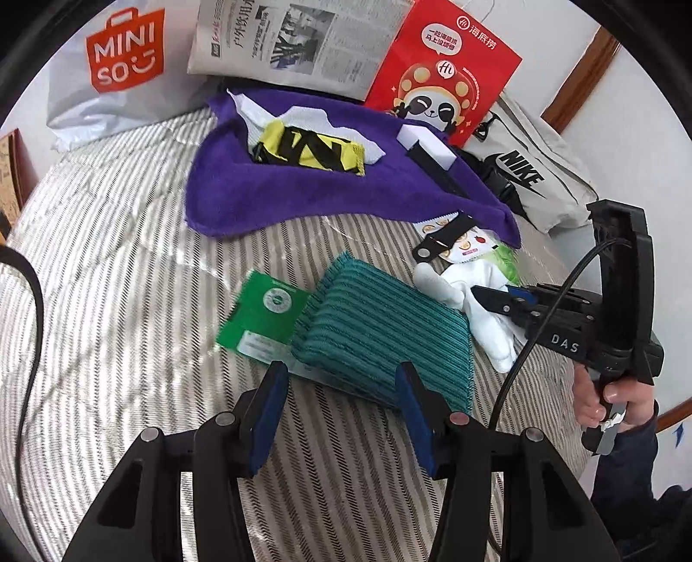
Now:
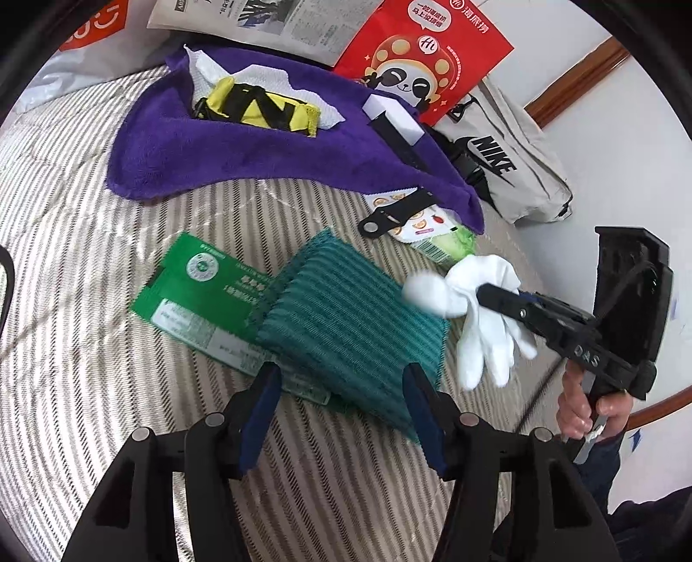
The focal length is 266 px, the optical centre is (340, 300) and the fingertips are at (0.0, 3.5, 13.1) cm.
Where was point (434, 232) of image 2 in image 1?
[478, 252]
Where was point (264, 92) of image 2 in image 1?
[316, 136]
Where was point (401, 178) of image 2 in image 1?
[443, 205]
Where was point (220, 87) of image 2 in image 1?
[273, 131]
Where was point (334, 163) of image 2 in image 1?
[384, 197]
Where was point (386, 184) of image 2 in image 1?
[431, 212]
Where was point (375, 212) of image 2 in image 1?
[425, 239]
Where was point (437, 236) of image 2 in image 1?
[481, 255]
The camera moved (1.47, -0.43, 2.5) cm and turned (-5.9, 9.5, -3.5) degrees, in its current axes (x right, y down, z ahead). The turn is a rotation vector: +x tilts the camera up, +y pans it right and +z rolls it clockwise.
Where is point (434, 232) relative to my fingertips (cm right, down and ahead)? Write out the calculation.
Match in image 1: (478, 252)
Lens distortion: too large to triangulate
Estimated depth ~ 20.5 cm
Right of the camera ~ 7.7 cm
Down from the camera ~ -5.6 cm
From the fingertips = (right, down, depth) - fingertips = (7.7, -5.6, 20.5) - (0.0, 3.5, 13.1) = (7.7, -9.1, 7.4) cm
If I closed now, would that point be between the fingertips? no
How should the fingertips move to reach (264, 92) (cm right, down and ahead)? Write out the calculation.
Match in image 1: (316, 136)
Lens distortion: too large to triangulate
Estimated depth ~ 15.8 cm
Right of the camera ~ -6.2 cm
Down from the camera ~ -16.7 cm
From the fingertips = (right, down, depth) - fingertips = (-6.2, -16.7, 15.8) - (0.0, 3.5, 13.1) = (-6.2, -20.2, 2.7) cm
If I closed now, would that point be between the fingertips? no
